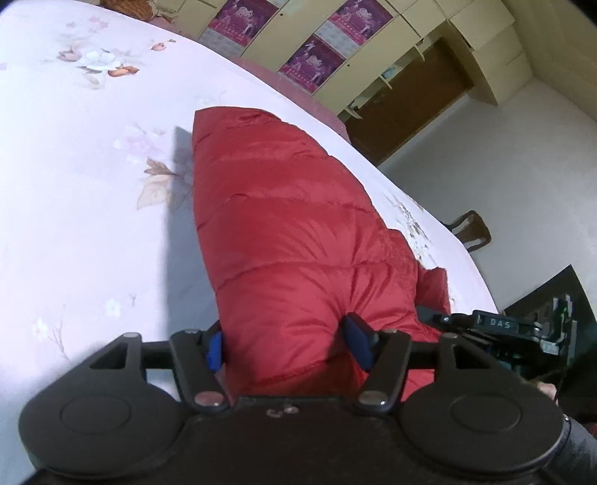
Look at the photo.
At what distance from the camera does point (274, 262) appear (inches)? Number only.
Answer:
5.0
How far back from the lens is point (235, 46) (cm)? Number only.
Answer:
180.8
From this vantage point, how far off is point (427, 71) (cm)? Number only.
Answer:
239.7
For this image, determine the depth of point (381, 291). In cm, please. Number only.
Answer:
16.1
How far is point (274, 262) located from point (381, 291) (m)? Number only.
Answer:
0.072
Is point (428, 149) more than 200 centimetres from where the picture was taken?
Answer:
yes
